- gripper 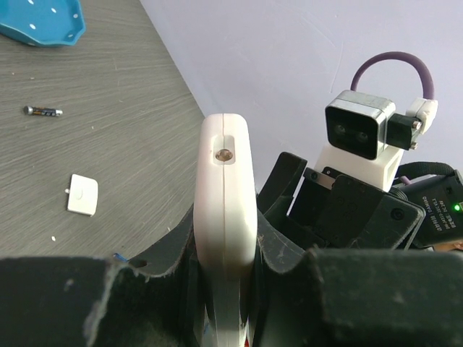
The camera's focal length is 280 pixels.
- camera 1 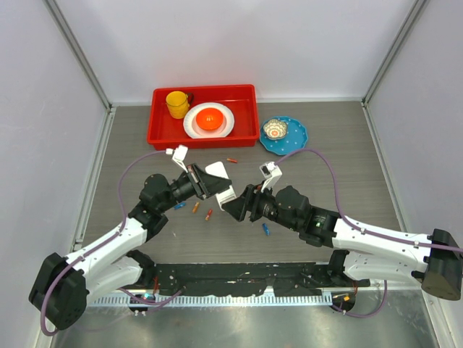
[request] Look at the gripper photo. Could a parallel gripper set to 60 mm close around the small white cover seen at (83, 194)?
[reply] Yes.
